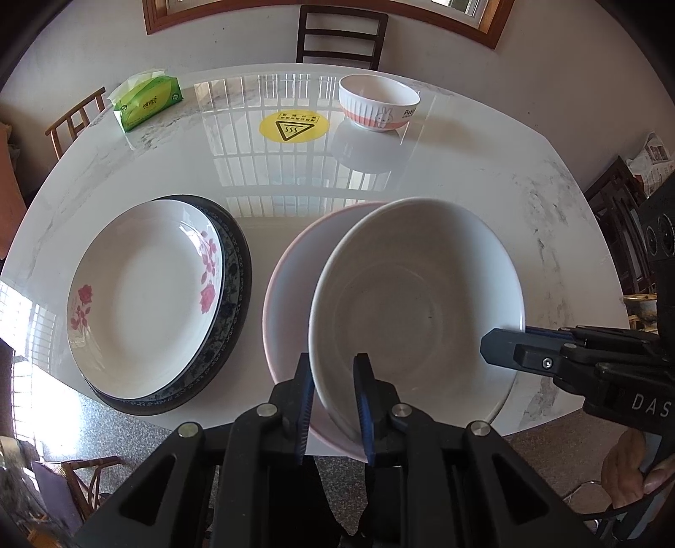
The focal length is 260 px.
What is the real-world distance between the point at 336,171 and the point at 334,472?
860mm

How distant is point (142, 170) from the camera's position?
0.255m

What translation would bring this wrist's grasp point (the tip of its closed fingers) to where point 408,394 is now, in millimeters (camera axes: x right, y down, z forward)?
(44, 25, 7)

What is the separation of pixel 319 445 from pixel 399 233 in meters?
0.155

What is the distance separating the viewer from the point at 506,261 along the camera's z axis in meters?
0.116

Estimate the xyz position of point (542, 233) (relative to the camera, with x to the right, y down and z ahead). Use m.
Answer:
(0.310, -0.085, 0.282)

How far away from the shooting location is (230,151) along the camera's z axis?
274 mm

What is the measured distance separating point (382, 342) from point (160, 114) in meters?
0.528

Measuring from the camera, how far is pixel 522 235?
0.272 metres

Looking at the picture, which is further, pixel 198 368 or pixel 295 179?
pixel 295 179

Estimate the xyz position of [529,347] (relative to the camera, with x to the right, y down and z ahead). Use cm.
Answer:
(9.2, 2.6, 9.4)

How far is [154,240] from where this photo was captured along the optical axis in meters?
0.192

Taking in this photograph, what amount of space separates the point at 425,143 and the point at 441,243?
28.2 cm

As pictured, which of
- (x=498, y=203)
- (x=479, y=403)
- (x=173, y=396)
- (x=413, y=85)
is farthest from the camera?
(x=413, y=85)

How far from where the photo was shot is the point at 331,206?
0.249 metres

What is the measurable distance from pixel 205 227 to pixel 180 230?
0.033 m

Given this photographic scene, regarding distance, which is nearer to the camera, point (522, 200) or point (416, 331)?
point (416, 331)

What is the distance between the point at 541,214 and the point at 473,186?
0.143m

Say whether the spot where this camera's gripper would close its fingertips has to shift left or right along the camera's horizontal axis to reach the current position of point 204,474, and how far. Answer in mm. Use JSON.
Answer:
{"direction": "left", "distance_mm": 36}

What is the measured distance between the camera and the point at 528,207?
0.984 ft

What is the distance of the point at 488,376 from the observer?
12.0cm

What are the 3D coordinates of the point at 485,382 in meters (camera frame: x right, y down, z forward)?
(0.084, 0.051, 0.119)

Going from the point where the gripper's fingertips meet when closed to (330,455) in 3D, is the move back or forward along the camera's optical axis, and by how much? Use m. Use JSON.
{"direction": "forward", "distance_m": 0.034}

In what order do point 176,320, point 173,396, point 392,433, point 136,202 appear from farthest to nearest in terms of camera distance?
point 136,202
point 176,320
point 173,396
point 392,433

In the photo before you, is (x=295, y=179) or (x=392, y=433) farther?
(x=295, y=179)

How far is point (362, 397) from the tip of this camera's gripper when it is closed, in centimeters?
4.6

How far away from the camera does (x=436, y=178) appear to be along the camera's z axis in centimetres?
28.7
